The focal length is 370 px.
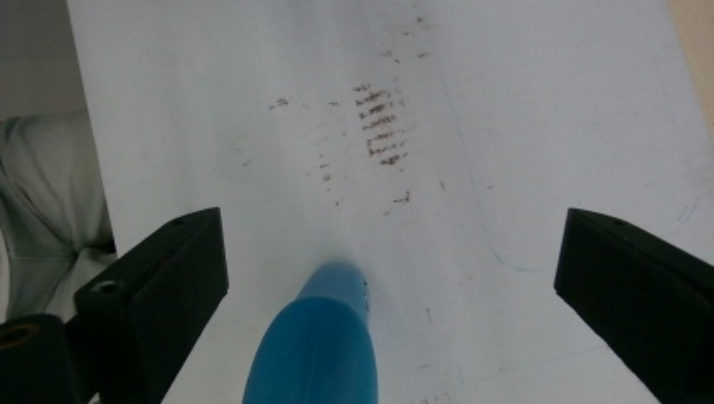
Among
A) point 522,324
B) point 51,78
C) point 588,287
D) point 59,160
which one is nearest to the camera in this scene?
point 588,287

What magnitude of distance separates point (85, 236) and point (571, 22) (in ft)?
1.950

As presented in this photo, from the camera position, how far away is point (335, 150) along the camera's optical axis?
0.305m

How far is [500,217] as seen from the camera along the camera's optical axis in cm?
30.0

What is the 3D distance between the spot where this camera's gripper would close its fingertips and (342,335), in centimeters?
5.6

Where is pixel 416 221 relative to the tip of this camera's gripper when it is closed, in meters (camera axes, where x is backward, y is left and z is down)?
(-0.188, -0.041, 0.010)

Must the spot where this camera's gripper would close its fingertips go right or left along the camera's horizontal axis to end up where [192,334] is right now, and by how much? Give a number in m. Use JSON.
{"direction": "left", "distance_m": 0.044}

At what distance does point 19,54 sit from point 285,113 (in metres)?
1.158

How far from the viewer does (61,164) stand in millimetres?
429

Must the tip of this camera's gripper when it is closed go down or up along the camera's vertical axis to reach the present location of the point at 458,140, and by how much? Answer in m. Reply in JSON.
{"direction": "up", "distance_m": 0.057}

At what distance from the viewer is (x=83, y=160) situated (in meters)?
0.432

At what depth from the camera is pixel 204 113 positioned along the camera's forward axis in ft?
1.011

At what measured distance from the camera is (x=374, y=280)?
0.980 feet

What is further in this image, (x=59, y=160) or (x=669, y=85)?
(x=59, y=160)

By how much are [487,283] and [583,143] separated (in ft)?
0.465

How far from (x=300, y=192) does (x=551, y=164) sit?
0.209 metres

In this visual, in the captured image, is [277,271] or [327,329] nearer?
[327,329]

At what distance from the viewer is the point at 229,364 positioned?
295 millimetres

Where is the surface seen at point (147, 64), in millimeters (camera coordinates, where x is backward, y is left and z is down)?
(-312, 179, -117)

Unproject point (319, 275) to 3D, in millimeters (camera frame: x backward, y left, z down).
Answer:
(-264, 27, 53)

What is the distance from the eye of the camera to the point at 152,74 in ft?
1.020

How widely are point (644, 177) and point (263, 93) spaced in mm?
325

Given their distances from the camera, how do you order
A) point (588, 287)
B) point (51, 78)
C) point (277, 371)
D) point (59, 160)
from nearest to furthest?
point (588, 287), point (277, 371), point (59, 160), point (51, 78)

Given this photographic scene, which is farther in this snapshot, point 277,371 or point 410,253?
point 410,253

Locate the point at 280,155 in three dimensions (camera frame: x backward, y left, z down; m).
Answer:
(-0.305, 0.063, -0.038)

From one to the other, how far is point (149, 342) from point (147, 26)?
13.34 inches

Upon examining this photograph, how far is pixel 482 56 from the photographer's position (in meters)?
0.309
